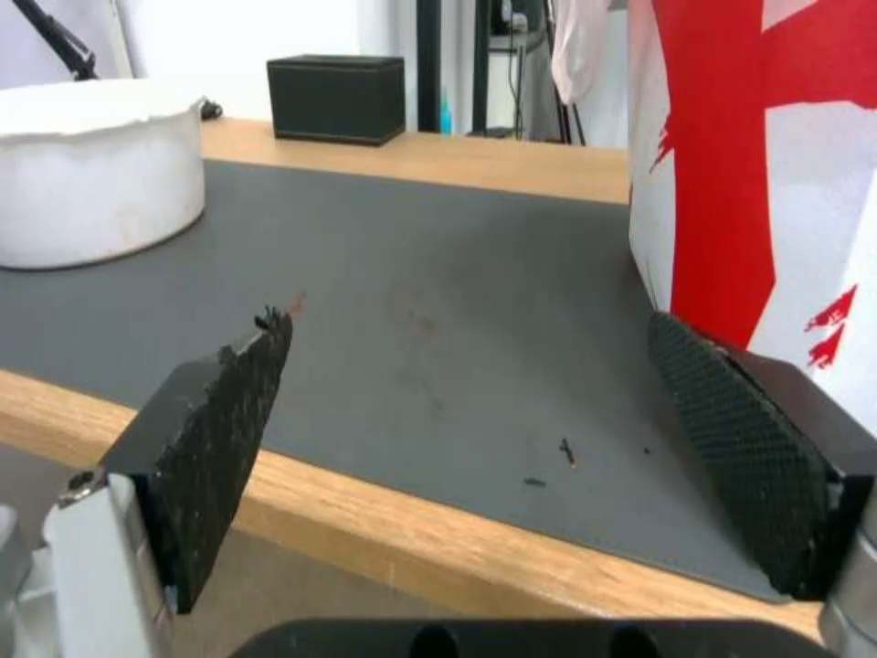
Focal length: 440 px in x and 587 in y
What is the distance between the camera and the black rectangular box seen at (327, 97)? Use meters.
About 0.718 m.
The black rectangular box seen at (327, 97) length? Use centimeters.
Roughly 22.4 cm.
